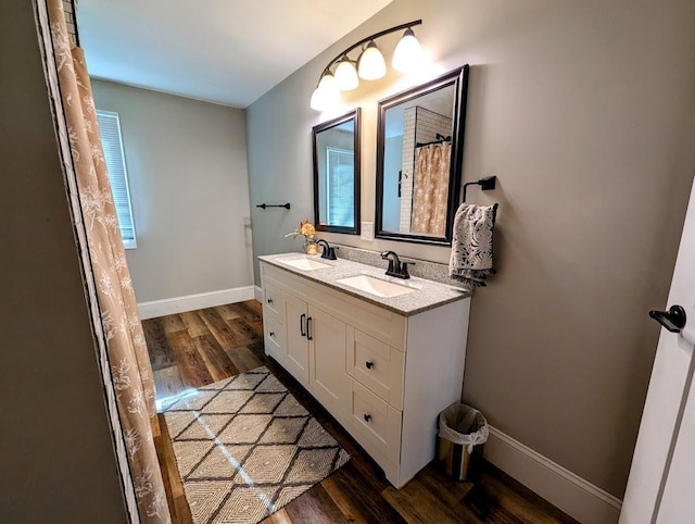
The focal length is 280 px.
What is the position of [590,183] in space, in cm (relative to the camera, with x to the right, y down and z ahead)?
(89, -29, 104)

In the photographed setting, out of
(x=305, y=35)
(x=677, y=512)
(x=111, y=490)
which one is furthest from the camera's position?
(x=305, y=35)

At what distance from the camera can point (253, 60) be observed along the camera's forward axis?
230 cm

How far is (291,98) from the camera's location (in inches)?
102

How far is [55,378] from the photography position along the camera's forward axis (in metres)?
0.50

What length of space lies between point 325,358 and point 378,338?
513 millimetres

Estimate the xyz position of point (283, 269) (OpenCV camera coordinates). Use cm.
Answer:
(-43, 5, 194)

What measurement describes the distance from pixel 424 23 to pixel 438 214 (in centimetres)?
99

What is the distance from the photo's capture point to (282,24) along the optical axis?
183 centimetres

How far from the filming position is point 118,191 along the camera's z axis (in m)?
2.90

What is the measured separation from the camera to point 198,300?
3.49m

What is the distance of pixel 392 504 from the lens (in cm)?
123

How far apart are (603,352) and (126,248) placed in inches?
151

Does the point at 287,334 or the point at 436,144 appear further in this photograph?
the point at 287,334

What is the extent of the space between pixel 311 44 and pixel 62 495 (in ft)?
8.31

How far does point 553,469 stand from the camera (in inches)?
48.3

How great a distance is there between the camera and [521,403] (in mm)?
1303

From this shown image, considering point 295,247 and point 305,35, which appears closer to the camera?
point 305,35

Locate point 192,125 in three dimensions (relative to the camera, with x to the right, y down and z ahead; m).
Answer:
(-1.73, -1.53, 3.18)

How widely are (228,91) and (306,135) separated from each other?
1184 mm

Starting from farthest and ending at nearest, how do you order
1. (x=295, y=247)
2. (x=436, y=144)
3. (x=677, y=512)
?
(x=295, y=247)
(x=436, y=144)
(x=677, y=512)

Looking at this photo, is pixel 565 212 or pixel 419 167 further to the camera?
pixel 419 167

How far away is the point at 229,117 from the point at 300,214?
1.71m
